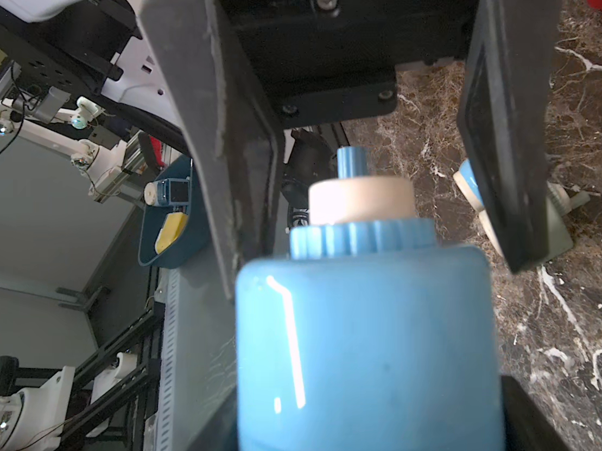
[request] The surface at (x=561, y=101) or the surface at (x=177, y=205), which one's closer?
[reply] Between the surface at (x=177, y=205) and the surface at (x=561, y=101), the one closer to the camera is the surface at (x=561, y=101).
[request] Of the surface at (x=338, y=444) and the surface at (x=192, y=0), which one is farther from the camera?
[reply] Between the surface at (x=192, y=0) and the surface at (x=338, y=444), the greater distance from the camera belongs to the surface at (x=192, y=0).
[request] Which is closer: the surface at (x=372, y=46), the surface at (x=190, y=143)?
[reply] Of the surface at (x=372, y=46) and the surface at (x=190, y=143), the shallower in depth is the surface at (x=190, y=143).
[request] I'd like to know the distance between the surface at (x=372, y=46) and the surface at (x=473, y=95). Report lengths in centimetres.
[reply] The surface at (x=473, y=95) lies at a distance from the surface at (x=372, y=46) of about 4.0 cm.
[request] From the camera, how far is the surface at (x=473, y=95)? Report lengths in centimetres.
[reply] The z-distance from the camera to the surface at (x=473, y=95) is 11.8 cm.
[request] Quick check: how far is the surface at (x=561, y=101) from the surface at (x=192, y=0)? Report lengths in centimetres.
[reply] The direct distance between the surface at (x=561, y=101) and the surface at (x=192, y=0) works out to 46.0 cm.
[request] what is distance between the surface at (x=177, y=205) and the surface at (x=338, y=444)
Report lengths in centimetres.
[reply] The distance from the surface at (x=177, y=205) to the surface at (x=338, y=444) is 87.8 cm.
